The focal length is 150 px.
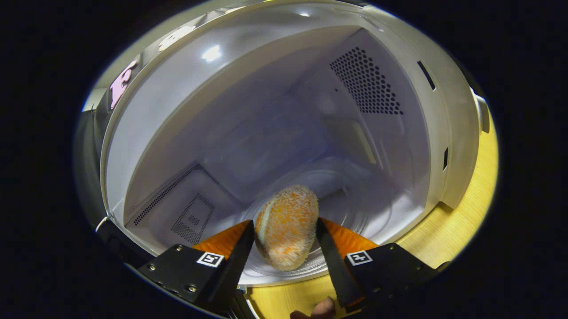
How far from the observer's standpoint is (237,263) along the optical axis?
6.6 cm

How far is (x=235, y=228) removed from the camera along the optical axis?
0.109m

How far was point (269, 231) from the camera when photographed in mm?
110

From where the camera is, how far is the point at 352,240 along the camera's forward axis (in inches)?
3.14

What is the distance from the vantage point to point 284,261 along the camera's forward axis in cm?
9.4

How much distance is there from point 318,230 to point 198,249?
0.106 m

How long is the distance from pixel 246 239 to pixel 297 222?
48 mm

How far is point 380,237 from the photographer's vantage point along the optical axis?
91 millimetres

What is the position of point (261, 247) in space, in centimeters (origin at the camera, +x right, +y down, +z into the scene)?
(-2.2, 8.7, 10.7)

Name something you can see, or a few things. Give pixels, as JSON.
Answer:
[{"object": "food", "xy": [286, 226]}, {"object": "round glass plate", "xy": [330, 205]}, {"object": "microwave", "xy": [448, 146]}]

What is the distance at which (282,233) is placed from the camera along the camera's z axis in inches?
4.22

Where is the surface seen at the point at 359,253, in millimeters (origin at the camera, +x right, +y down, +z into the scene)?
(44, 61, 58)

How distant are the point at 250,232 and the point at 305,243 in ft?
0.172

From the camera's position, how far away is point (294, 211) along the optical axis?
0.383 ft

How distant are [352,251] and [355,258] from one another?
13 mm
